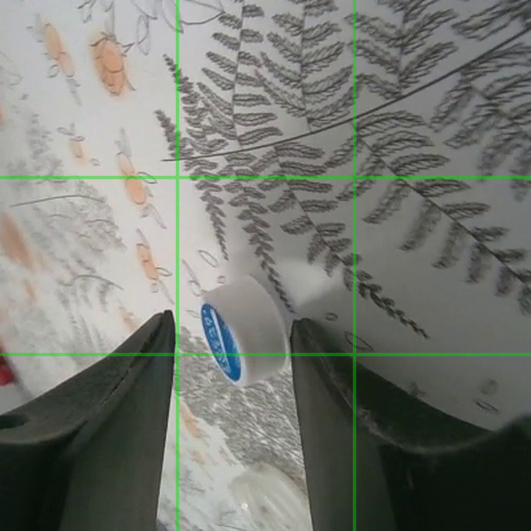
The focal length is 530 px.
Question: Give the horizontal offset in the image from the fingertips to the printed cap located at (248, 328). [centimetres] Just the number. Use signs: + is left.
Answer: -0.4

